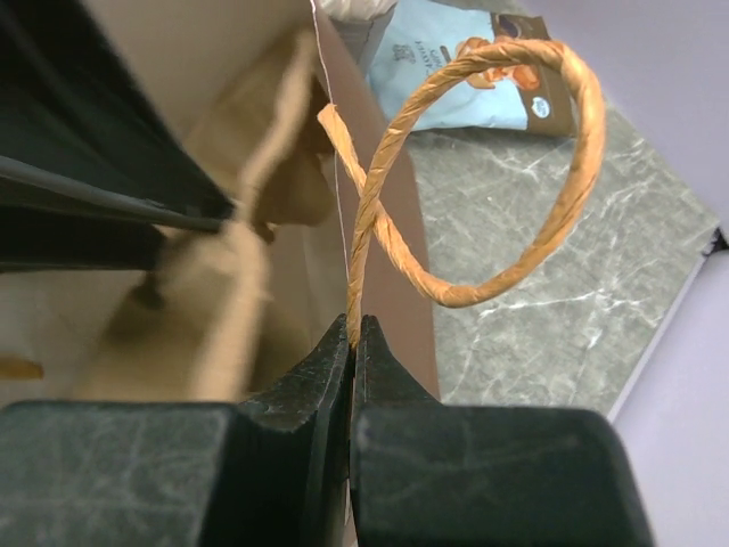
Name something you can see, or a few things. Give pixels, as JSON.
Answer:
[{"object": "twine handle", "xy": [501, 291]}]

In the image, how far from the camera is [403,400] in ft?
0.265

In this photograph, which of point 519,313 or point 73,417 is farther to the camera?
point 519,313

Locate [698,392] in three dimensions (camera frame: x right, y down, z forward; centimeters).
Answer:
(36.4, 13.5, 49.5)

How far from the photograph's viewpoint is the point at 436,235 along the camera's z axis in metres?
0.501

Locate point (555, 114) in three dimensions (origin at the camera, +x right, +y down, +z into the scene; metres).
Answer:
(0.223, -0.192, 0.545)

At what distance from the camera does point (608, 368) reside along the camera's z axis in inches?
20.61

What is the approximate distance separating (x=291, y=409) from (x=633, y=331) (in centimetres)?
58.1

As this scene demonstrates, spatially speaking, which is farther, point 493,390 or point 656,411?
point 656,411

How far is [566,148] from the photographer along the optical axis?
58.9cm

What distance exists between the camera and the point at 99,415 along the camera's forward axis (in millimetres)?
34

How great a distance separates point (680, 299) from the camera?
1.940 ft

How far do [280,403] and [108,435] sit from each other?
0.047 meters

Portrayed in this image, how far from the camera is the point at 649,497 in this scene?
441 millimetres

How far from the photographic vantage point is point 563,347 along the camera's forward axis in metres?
0.512

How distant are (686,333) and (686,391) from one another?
3.88 inches

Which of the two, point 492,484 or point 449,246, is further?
point 449,246

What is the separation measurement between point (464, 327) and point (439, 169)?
7.31 inches
